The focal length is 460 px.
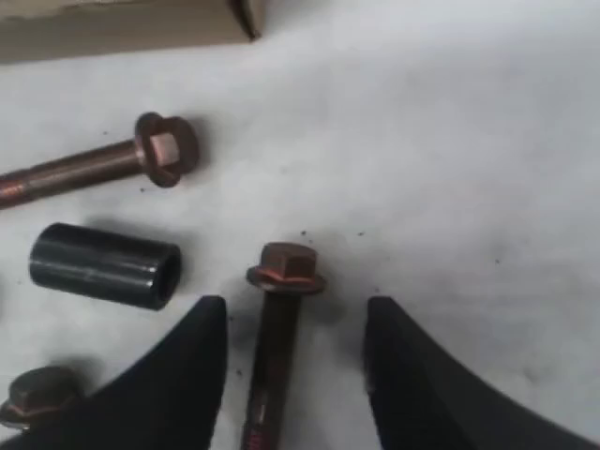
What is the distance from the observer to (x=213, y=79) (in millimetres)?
127

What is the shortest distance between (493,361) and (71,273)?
108mm

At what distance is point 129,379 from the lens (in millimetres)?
78

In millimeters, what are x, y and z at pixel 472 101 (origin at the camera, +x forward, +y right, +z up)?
(118, 44, 26)

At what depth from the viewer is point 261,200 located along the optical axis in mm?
125

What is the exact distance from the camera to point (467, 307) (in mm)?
118

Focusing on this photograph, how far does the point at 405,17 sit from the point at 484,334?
84 mm

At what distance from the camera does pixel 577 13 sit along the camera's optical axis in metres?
0.115

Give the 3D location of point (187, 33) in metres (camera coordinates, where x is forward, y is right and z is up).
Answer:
(0.116, -0.029, 0.043)

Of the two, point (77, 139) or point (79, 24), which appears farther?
point (77, 139)

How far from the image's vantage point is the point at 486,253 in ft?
0.386

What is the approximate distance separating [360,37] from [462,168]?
44 millimetres

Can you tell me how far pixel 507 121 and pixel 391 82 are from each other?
0.101 ft

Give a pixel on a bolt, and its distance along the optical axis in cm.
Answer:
(281, 281), 11.0 cm

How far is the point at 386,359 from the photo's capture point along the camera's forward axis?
10.2cm

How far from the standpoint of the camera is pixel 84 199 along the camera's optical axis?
5.16 inches

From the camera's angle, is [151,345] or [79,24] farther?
[151,345]
